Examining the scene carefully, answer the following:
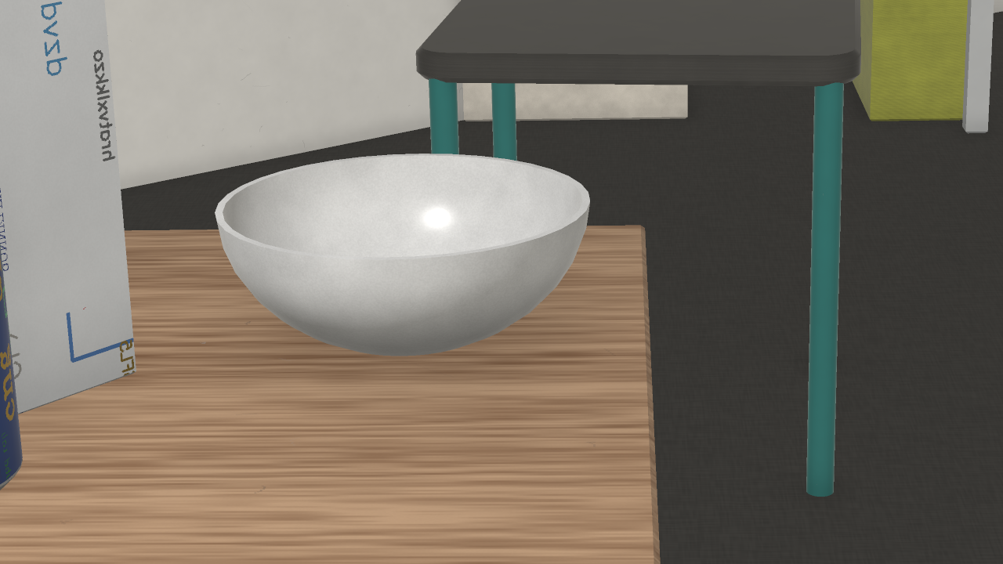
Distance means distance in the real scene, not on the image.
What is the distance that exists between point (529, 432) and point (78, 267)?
17.9 cm

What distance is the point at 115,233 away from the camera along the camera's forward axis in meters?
0.800

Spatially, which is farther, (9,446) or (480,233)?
(480,233)

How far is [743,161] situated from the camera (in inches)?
134.91

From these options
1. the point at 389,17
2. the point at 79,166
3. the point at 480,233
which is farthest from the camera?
the point at 389,17

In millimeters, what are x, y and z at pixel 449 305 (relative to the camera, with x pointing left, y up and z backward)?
(19, -9, -789)

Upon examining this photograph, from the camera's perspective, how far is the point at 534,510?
2.271ft

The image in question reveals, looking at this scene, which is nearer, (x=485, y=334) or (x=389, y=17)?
(x=485, y=334)

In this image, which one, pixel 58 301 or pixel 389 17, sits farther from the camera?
pixel 389 17

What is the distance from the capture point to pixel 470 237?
905mm

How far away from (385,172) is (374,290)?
0.140 m

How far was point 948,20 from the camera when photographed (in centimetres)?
358.6

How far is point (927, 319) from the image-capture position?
2.698 m

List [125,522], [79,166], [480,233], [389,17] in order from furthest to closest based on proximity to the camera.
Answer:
[389,17] → [480,233] → [79,166] → [125,522]

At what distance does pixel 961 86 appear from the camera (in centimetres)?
362.1

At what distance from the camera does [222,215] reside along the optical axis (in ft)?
2.739

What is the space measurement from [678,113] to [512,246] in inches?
115.60

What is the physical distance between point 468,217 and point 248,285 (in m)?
0.124

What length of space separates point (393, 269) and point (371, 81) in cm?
284.6

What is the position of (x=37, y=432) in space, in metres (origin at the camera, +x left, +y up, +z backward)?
(0.166, -0.054, -0.766)

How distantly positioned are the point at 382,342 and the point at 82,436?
0.386ft

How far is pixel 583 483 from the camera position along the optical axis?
71.1 centimetres

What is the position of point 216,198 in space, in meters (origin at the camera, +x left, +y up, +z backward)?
(0.439, 0.129, -3.304)
